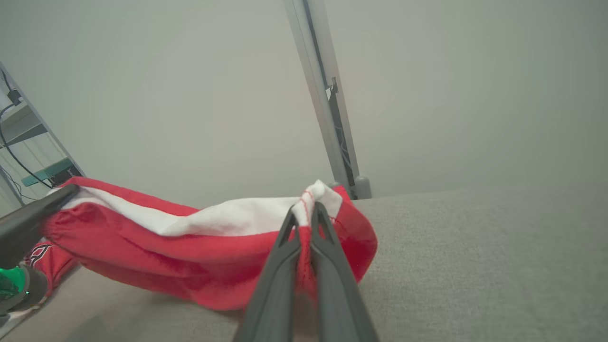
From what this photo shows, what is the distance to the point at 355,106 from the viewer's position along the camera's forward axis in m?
0.55

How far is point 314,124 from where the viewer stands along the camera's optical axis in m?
0.59

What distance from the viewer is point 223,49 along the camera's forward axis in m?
0.54

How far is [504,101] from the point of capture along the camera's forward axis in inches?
18.16

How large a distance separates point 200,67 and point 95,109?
1.364ft

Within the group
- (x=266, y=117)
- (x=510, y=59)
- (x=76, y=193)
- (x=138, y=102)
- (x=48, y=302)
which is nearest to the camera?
(x=76, y=193)

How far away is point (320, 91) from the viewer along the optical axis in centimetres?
54.9

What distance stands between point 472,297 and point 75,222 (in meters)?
0.33

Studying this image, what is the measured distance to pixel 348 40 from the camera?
483 millimetres

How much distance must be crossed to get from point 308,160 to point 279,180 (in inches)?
4.42

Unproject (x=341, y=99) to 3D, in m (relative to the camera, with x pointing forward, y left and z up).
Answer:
(0.548, -0.088, 0.216)

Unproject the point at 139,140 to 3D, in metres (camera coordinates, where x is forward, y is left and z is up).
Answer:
(0.729, 0.521, 0.159)

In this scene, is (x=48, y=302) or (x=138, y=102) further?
(x=138, y=102)

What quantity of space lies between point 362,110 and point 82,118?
883 mm

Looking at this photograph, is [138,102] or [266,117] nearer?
[266,117]

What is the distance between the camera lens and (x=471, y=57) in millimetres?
440

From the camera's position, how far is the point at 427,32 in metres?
0.44

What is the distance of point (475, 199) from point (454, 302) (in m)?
0.15

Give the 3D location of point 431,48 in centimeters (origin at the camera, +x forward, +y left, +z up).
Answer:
(45.1, -25.2, 28.0)

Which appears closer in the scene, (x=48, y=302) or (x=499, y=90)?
(x=48, y=302)

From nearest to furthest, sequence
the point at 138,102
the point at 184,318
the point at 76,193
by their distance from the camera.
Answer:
the point at 76,193
the point at 184,318
the point at 138,102

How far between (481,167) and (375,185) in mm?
246

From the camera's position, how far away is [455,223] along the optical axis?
24.2cm
